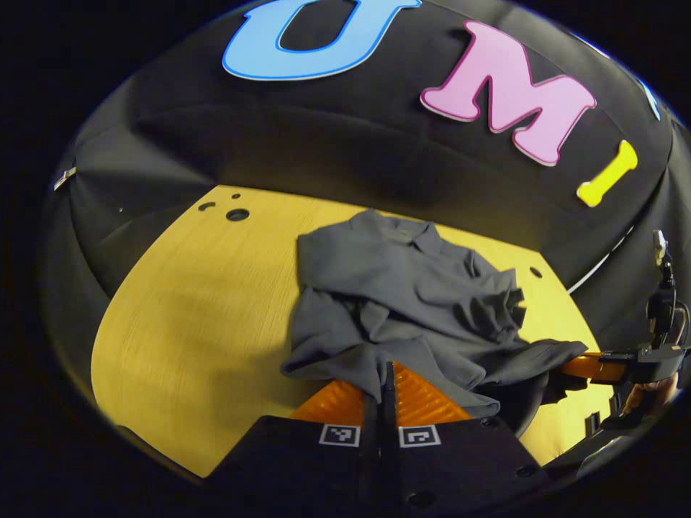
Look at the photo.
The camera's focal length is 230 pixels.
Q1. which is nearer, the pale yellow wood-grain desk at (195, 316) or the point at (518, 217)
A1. pale yellow wood-grain desk at (195, 316)

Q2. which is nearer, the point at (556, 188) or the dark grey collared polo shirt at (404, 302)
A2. dark grey collared polo shirt at (404, 302)

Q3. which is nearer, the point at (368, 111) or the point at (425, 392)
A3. point at (425, 392)

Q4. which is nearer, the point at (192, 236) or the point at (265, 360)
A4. point at (265, 360)

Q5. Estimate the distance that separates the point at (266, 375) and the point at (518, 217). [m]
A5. 0.688

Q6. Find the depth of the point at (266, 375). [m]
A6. 0.237

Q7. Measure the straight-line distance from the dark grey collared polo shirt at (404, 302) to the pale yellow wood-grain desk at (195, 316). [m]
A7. 0.308

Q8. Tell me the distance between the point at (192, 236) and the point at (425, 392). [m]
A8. 0.499

